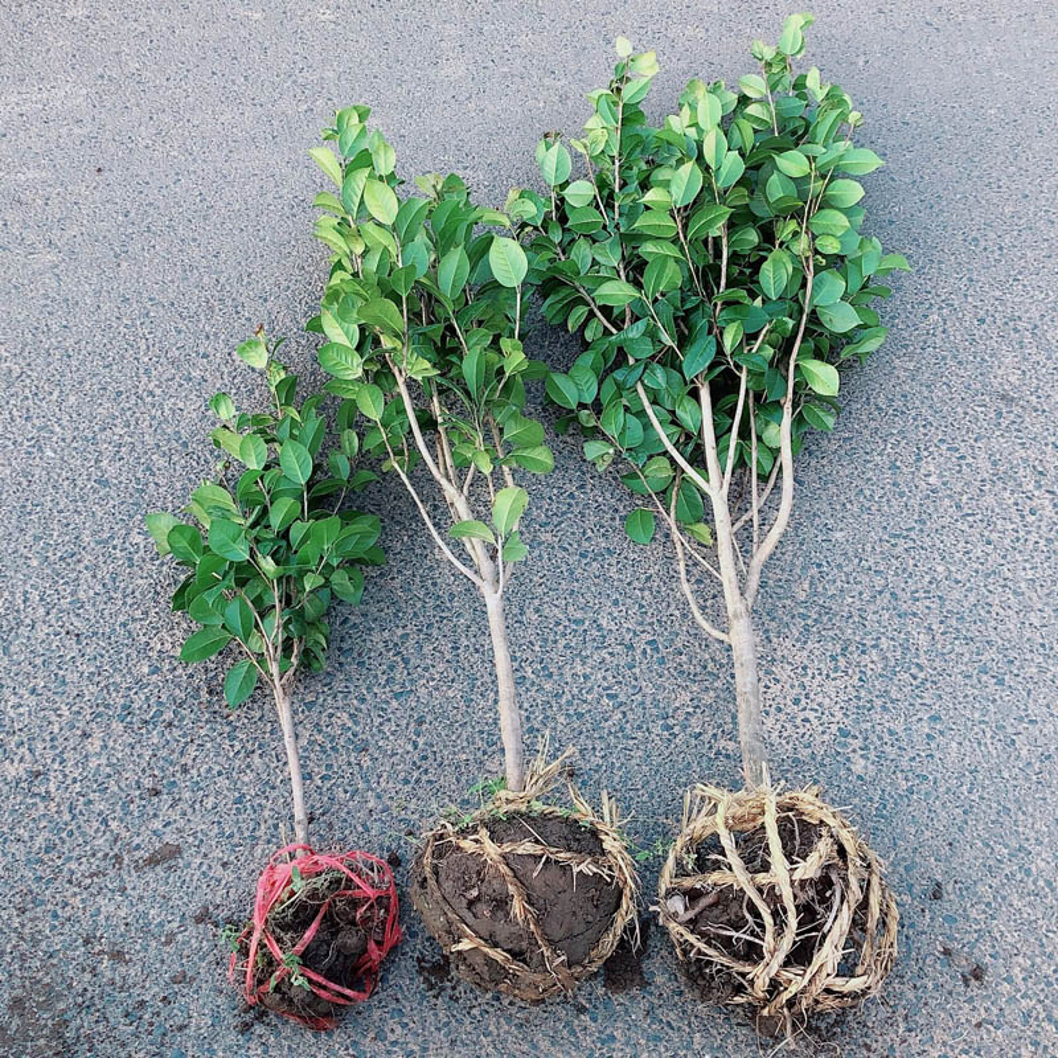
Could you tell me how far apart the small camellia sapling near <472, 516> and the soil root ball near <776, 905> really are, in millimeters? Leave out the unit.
598

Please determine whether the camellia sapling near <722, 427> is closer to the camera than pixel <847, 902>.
no

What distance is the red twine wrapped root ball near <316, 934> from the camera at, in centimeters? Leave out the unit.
152.7

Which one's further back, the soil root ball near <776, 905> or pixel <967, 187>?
pixel <967, 187>

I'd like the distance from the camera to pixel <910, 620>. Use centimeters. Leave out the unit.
178.7

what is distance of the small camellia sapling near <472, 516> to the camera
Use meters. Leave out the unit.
1.779

